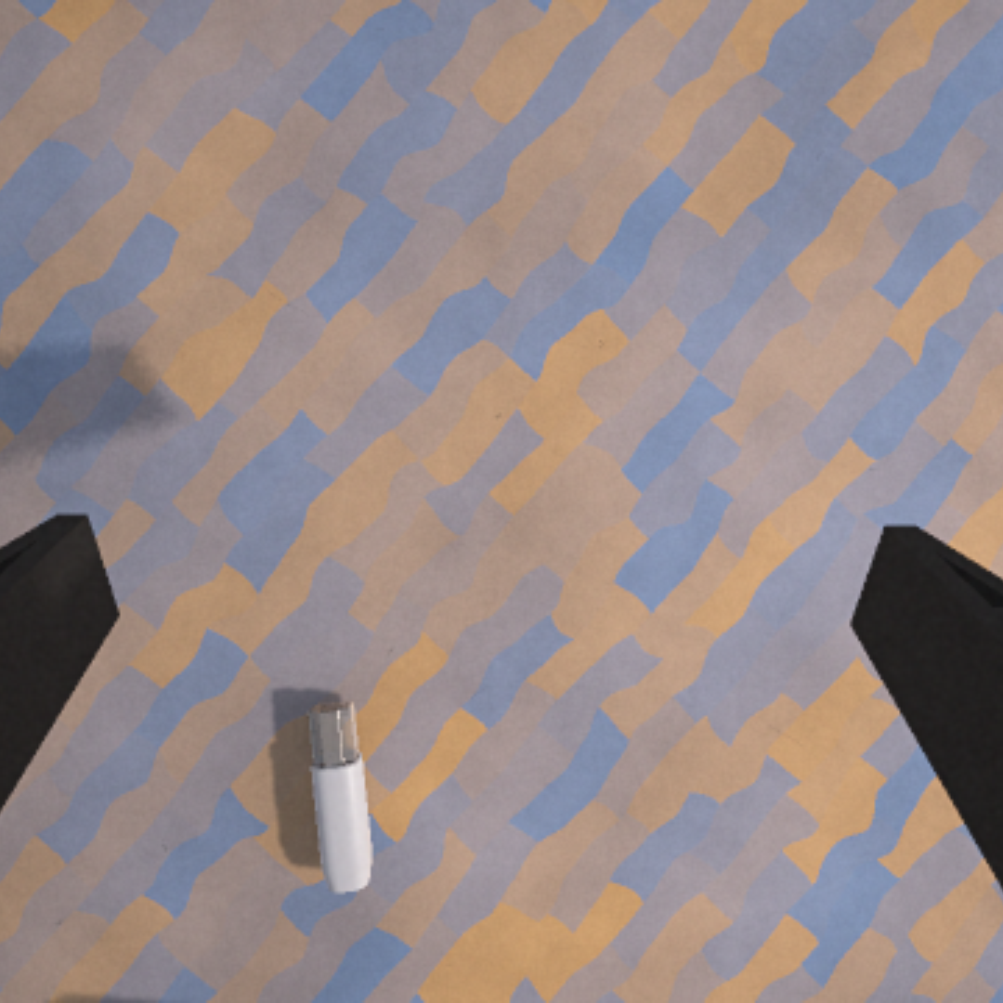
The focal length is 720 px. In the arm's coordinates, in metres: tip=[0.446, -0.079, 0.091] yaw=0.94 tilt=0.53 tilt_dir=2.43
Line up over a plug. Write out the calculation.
Plug: at (341, 798)
Going straight down, the gripper lands at: (468, 528)
Error right in the image ≈ -0.034 m
Error up in the image ≈ -0.073 m
Image right, in the arm's axes = (cos(yaw), sin(yaw)) = (cos(0.94), sin(0.94)) = (0.590, 0.808)
Image up, in the arm's axes = (-sin(yaw), cos(yaw)) = (-0.808, 0.590)
Move = error right × image right + error up × image up = -0.034 × (0.590, 0.808) + (-0.073) × (-0.808, 0.590) = (0.039, -0.071) m
New position = tip + move = (0.446, -0.079) + (0.039, -0.071) = (0.485, -0.150) m
Distance to move = √(0.039² + (-0.071)²) = 0.081 m
Already lined up (within 0.02 m)? 0.081 ≥ 0.02, so no
